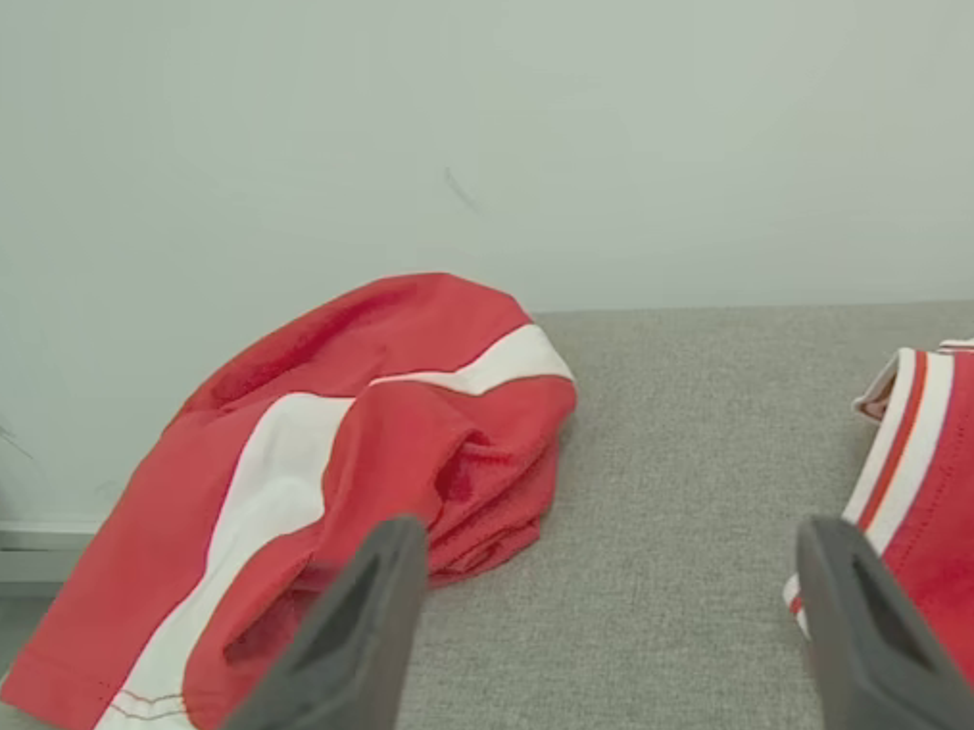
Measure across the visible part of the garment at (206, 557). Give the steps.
Actual size ≈ 21.4 cm
Endpoints: (6, 680), (550, 347)
Size in pixels = √((550 - 6)² + (680 - 347)²) = 638 px
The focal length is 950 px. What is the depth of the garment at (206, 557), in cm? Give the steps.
Depth = focal length × actual size / size in pixels = 950 × 21.4 / 638 = 31.9 cm
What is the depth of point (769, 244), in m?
0.593
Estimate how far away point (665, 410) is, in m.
0.370
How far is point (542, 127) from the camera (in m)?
0.576
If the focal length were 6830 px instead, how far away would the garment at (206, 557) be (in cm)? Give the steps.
Depth = focal length × actual size / size in pixels = 6830 × 21.4 / 638 = 229.1 cm
